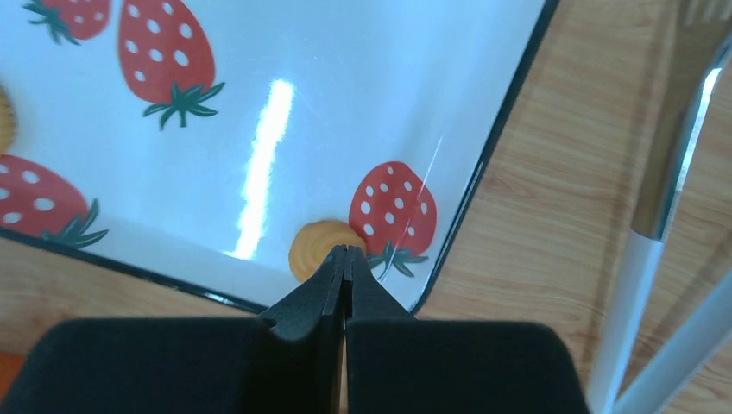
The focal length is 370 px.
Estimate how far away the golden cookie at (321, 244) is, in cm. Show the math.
Physical size ≈ 3.7 cm
Edge pixels: (289, 261), (352, 230)
Size in pixels = √((352 − 289)² + (261 − 230)²) = 70 px
Depth = focal length × physical size / size in pixels = 370 × 3.7 / 70 = 19.6 cm
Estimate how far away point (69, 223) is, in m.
0.196
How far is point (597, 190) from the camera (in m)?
0.186
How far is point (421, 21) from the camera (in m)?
0.160
